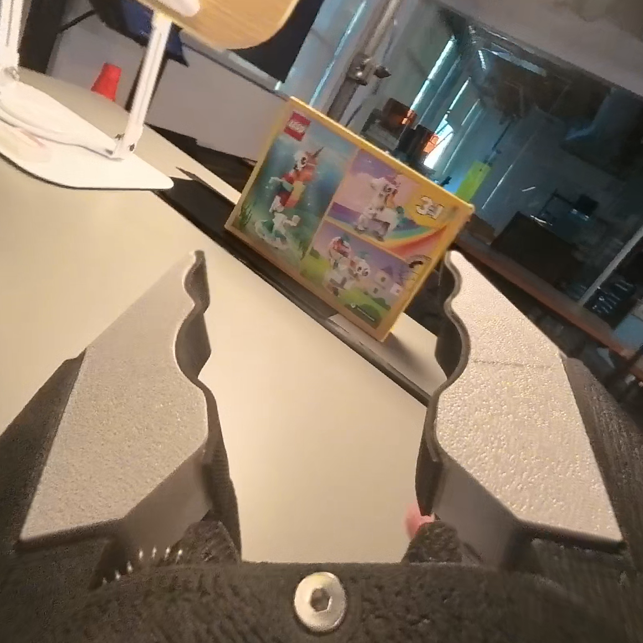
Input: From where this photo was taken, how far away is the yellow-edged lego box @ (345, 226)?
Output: ~39.7 cm
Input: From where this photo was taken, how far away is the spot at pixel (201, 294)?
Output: ~12.8 cm
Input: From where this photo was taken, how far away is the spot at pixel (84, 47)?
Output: ~256.8 cm
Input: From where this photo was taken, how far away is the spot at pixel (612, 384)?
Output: ~195.6 cm
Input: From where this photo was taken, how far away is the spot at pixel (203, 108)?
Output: ~373.7 cm
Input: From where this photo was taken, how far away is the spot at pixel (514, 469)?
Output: ~7.0 cm
